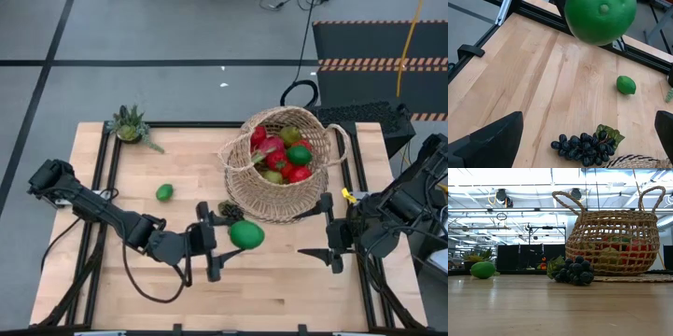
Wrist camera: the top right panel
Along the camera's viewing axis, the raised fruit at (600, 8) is 14.7 centimetres out.
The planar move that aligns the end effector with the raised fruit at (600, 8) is 1.3 centimetres right and 6.0 centimetres up.
